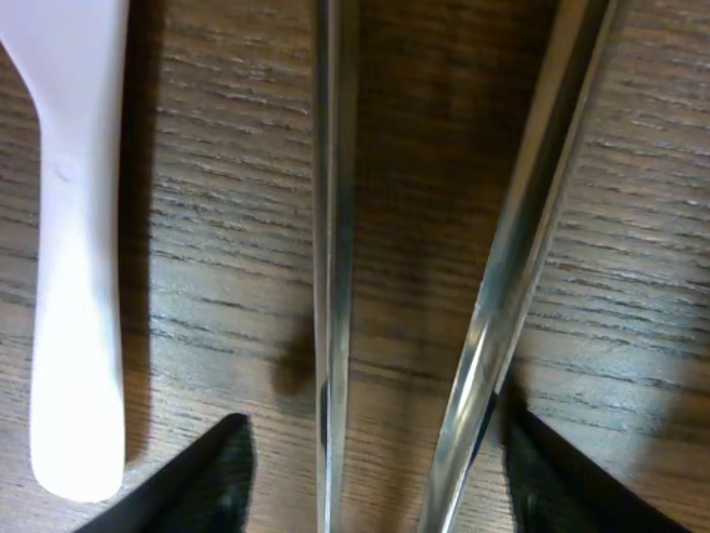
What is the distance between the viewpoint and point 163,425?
0.112 m

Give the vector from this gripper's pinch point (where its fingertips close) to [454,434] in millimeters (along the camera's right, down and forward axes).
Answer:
(16, 1, 3)

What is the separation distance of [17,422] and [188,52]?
0.334ft

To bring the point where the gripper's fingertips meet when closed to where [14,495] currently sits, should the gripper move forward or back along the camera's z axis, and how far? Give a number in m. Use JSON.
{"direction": "forward", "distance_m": 0.039}

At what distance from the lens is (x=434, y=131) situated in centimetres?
7.2

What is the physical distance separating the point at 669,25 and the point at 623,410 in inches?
2.60

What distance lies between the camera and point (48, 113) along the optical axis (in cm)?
7.7

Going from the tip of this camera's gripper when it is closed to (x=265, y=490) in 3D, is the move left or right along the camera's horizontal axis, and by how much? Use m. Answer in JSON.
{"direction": "left", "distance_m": 0.026}

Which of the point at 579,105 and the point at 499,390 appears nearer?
the point at 579,105

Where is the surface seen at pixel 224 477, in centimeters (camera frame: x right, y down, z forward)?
(-2.2, 3.5, 8.0)

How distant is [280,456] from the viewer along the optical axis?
11.0 cm

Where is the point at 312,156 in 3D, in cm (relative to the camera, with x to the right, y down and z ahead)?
(-0.7, -1.8, 7.7)

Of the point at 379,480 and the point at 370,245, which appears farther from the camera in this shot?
the point at 379,480

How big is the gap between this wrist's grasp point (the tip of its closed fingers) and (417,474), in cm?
1.8

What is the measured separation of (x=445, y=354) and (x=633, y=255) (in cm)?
3.7

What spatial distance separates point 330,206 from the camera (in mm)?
81

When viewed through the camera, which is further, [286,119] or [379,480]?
[379,480]

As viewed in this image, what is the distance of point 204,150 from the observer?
80 millimetres

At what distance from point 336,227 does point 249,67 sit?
0.028 meters

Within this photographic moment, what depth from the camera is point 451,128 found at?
7.1 centimetres

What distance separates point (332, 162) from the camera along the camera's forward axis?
3.04 inches

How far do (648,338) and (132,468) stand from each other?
119mm

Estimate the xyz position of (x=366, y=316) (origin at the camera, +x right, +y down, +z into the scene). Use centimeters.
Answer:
(0.2, 0.9, 8.9)

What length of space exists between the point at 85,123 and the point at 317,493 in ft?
0.297

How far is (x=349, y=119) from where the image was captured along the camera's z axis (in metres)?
0.074
